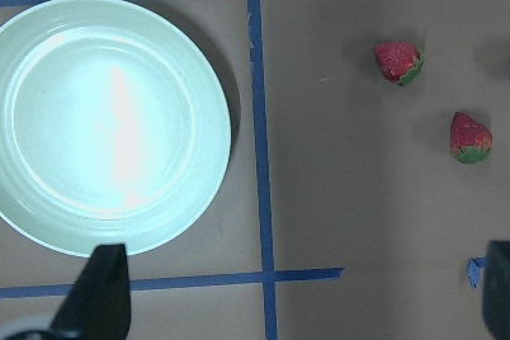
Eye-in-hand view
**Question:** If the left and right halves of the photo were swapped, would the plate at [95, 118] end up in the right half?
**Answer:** yes

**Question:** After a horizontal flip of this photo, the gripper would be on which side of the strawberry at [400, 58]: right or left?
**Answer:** right

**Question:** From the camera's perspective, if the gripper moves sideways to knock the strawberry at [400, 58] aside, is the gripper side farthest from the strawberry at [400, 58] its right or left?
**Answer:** left

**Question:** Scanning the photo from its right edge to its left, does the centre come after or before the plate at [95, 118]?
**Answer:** before

